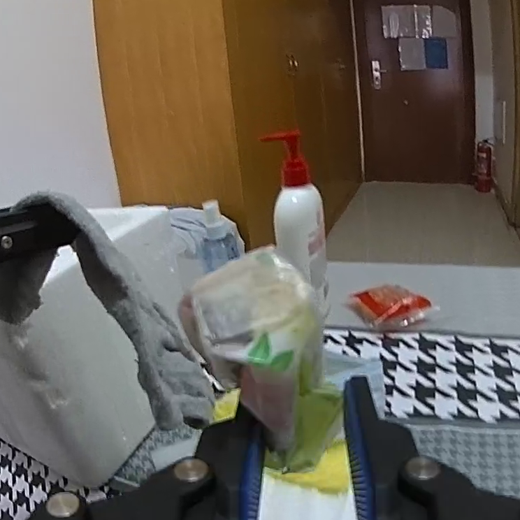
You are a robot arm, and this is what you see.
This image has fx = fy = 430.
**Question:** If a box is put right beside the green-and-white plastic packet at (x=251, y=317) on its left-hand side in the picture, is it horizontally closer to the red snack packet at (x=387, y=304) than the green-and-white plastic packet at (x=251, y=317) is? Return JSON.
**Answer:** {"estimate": "no"}

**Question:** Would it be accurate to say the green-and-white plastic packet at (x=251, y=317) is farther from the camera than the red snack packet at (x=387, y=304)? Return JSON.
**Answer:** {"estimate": "no"}

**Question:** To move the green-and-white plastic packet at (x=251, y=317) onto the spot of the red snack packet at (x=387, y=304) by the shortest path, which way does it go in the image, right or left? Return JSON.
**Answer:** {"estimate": "right"}

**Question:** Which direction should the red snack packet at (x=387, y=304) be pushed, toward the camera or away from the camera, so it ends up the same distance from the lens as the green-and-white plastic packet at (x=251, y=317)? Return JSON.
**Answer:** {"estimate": "toward the camera"}

